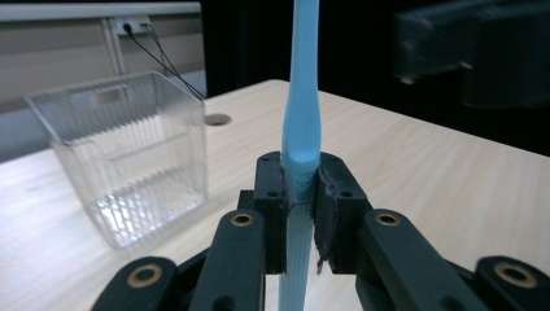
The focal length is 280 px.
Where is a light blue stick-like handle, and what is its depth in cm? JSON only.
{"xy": [300, 156], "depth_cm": 8.8}
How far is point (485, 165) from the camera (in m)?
0.377
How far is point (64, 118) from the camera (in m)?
0.243
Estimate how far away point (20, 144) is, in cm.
162.7
